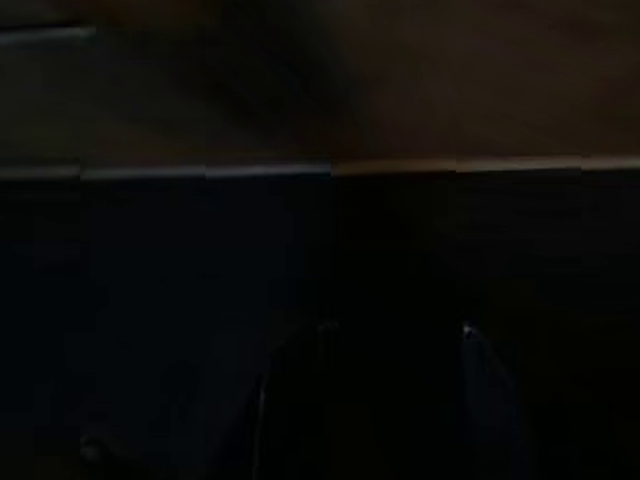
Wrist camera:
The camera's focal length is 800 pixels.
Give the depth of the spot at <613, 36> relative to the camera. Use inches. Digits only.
15.1
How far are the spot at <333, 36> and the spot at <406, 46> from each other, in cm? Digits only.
3.9
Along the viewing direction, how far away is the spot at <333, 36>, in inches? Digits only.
15.6
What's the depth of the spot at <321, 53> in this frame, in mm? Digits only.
420
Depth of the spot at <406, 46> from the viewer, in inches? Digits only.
16.0
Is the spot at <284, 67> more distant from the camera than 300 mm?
yes
